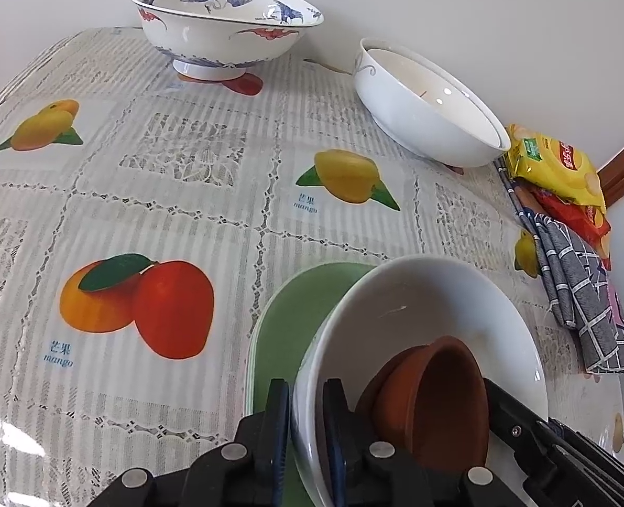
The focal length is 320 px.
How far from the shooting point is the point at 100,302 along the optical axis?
0.136 meters

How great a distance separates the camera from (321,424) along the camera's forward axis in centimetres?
8.4

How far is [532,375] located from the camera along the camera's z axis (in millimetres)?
119

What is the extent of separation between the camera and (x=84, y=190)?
0.163 m

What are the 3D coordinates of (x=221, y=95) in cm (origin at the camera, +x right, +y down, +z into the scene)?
(-7.8, -14.5, 25.7)

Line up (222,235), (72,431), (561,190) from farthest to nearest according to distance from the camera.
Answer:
(561,190) > (222,235) > (72,431)

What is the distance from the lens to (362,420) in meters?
0.084

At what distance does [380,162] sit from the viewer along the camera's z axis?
0.896 feet

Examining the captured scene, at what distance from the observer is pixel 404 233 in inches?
9.59

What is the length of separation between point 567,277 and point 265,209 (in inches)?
13.10

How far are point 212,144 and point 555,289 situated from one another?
380 mm

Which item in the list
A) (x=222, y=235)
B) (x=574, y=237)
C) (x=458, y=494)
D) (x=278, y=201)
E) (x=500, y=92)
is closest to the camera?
(x=458, y=494)

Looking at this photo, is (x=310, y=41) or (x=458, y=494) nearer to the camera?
(x=458, y=494)

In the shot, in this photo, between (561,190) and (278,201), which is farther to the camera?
(561,190)

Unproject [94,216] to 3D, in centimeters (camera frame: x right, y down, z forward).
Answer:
(-12.5, -2.7, 15.7)

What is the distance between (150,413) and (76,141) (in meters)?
0.194

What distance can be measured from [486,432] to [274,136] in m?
0.243

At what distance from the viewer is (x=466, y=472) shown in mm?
59

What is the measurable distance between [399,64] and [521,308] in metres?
0.317

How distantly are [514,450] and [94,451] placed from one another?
0.189m

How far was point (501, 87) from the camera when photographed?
1.304 ft

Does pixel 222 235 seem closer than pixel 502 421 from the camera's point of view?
No

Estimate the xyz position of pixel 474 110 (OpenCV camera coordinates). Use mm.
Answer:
(208, -194, 353)
